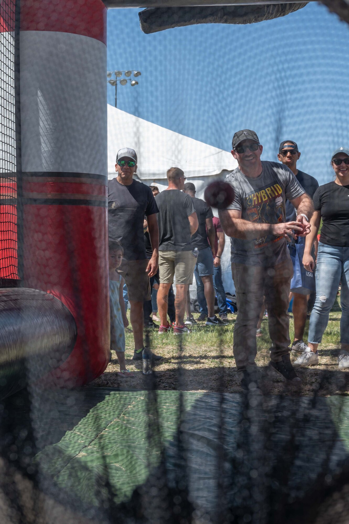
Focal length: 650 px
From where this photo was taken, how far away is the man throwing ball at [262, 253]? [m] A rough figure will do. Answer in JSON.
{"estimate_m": 4.7}
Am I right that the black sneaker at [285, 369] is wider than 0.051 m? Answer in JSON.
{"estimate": true}
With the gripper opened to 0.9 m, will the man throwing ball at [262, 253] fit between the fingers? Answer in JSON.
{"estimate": true}
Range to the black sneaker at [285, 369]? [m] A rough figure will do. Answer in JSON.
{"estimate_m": 4.3}
